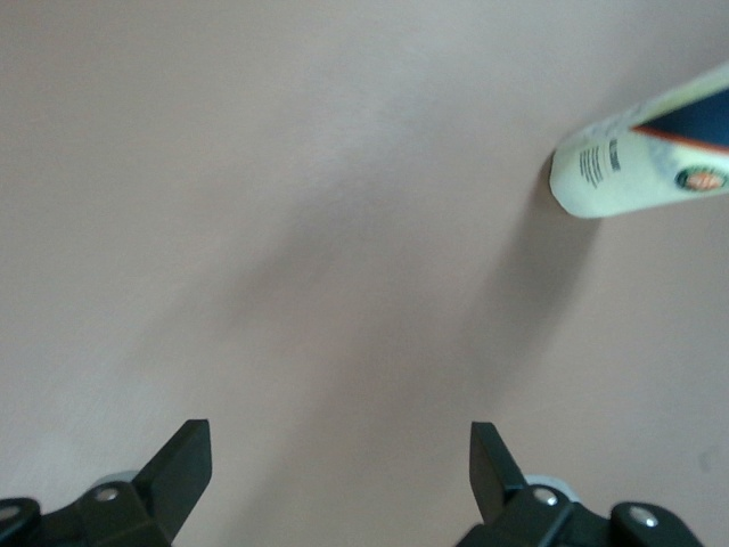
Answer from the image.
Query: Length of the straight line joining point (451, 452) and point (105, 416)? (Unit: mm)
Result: 244 millimetres
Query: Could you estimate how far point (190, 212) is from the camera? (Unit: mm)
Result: 291 millimetres
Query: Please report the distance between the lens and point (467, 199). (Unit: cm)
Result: 35.5 centimetres
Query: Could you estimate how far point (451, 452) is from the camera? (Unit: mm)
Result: 342 millimetres
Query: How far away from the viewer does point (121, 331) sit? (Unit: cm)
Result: 27.6 centimetres
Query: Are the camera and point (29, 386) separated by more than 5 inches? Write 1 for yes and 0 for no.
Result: 1
